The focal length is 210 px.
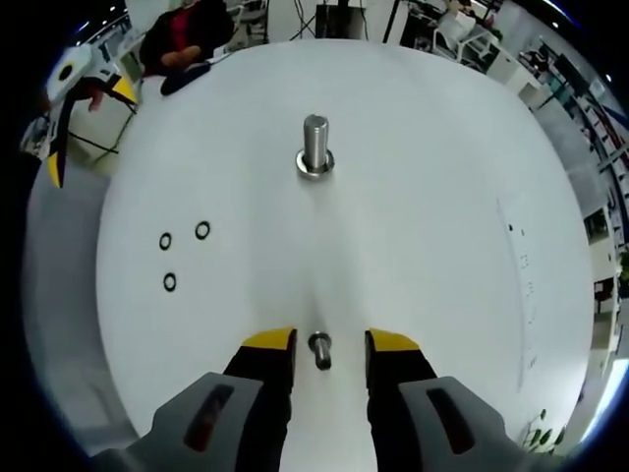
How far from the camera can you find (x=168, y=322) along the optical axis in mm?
153

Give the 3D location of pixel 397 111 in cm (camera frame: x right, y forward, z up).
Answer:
(10.5, 23.6, 17.9)

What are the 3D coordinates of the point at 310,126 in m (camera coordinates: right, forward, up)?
(-0.009, 0.136, 0.084)

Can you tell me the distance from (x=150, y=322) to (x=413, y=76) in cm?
54.3

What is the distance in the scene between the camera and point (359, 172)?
203 millimetres

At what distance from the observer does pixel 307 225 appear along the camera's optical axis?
186 millimetres

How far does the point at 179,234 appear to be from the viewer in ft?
0.58

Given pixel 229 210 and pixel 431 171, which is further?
pixel 431 171

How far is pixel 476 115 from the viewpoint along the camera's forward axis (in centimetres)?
26.2

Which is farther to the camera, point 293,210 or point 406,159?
point 406,159

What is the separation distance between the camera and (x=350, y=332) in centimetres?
16.3

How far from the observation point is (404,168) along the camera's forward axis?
20.9 centimetres

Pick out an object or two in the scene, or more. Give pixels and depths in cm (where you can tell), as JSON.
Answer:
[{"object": "desk", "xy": [442, 197], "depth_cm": 20.3}, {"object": "large bolt", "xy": [314, 147], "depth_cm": 15.5}, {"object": "small bolt", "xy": [319, 350]}]

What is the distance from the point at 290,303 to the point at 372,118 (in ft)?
0.77

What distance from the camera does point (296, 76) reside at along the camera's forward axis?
0.25 m

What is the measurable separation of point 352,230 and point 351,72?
279 mm

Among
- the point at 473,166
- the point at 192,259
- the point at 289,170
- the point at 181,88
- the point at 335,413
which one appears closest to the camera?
the point at 335,413

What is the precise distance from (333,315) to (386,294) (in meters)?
0.05
